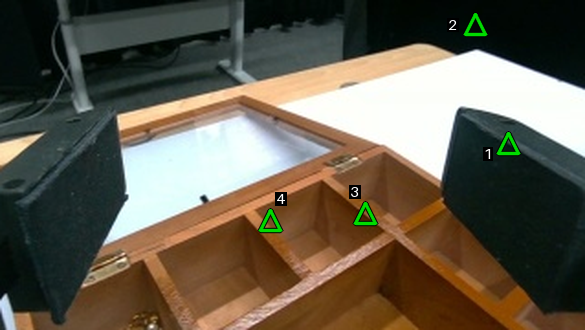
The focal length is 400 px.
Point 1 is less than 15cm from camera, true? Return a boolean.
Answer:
True
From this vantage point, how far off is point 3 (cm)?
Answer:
25.5cm.
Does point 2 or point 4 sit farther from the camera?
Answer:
Point 2.
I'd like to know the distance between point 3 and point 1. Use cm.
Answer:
17.3cm.
